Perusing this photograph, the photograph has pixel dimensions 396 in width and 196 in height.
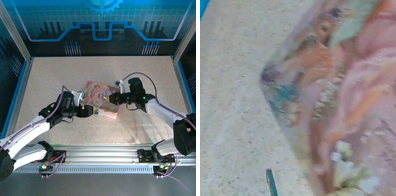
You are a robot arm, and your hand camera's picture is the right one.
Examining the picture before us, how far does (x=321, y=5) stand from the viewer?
0.769ft

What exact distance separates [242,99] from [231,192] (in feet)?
0.388

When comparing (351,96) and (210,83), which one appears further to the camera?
(210,83)

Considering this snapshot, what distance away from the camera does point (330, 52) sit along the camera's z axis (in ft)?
0.705

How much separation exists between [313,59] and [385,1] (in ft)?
0.189

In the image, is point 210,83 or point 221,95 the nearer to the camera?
point 221,95

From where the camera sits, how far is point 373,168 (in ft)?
0.548

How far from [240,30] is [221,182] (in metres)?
0.223

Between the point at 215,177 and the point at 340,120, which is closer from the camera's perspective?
the point at 340,120

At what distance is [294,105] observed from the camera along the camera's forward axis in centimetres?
22.3

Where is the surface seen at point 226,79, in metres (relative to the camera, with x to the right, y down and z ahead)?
(-0.103, -0.027, 0.483)

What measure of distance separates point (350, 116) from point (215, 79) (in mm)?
357

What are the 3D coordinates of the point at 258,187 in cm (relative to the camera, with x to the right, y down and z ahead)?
(-4.3, 9.7, 35.8)

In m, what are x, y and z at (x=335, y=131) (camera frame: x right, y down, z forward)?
(0.021, 0.019, 0.192)

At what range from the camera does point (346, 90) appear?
0.643 feet

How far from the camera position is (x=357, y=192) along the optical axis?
0.169m

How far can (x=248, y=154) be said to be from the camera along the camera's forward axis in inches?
15.31

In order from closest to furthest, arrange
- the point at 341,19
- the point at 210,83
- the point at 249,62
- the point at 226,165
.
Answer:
the point at 341,19 → the point at 226,165 → the point at 249,62 → the point at 210,83

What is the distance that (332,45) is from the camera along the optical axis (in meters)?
0.215

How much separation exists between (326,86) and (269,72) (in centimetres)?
6.2

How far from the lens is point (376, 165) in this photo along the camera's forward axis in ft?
0.546

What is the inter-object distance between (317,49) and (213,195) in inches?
10.77

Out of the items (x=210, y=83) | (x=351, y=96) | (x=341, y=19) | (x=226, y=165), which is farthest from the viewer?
(x=210, y=83)
